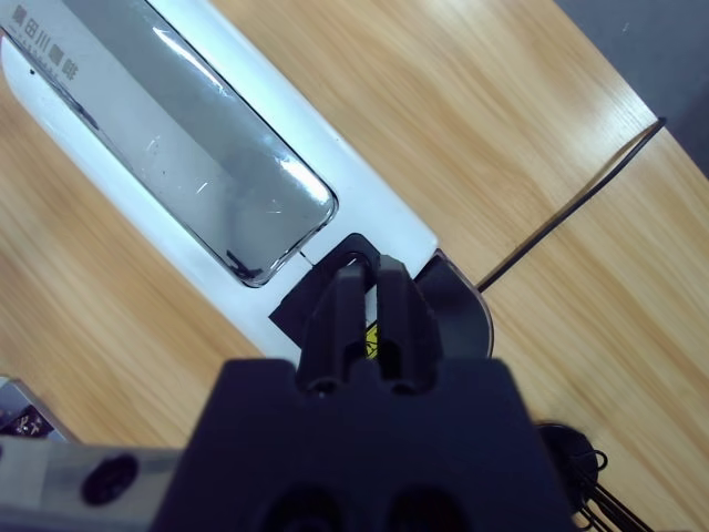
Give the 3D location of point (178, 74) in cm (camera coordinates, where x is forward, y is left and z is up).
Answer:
(12.3, 7.0, 7.8)

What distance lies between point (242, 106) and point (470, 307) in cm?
14.1

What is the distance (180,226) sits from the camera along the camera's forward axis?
5.05 inches

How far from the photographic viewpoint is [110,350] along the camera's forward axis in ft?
1.111

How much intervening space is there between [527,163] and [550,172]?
0.084ft

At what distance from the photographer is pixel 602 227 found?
13.72 inches

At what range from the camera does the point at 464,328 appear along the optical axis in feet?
0.584

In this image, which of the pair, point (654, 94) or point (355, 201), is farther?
point (654, 94)

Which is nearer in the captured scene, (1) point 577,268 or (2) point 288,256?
(2) point 288,256

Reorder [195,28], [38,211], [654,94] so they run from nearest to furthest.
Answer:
[195,28] → [38,211] → [654,94]

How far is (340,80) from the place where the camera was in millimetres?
339

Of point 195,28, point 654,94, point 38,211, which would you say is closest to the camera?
point 195,28

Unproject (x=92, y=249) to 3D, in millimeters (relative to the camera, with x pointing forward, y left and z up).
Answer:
(336, 279, 32)

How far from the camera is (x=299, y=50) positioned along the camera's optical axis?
0.337 meters

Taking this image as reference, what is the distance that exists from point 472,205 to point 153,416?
1.311ft

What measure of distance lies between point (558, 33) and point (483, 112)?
0.391 ft

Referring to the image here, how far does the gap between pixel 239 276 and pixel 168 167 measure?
0.049 m

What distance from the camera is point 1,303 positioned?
13.17 inches

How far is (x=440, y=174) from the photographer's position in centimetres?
34.4

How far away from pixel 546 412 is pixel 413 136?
0.326 meters

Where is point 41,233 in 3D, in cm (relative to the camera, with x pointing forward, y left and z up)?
(33.4, 33.5, 5.0)

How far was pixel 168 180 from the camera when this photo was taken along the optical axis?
0.126m

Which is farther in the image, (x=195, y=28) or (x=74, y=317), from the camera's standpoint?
(x=74, y=317)
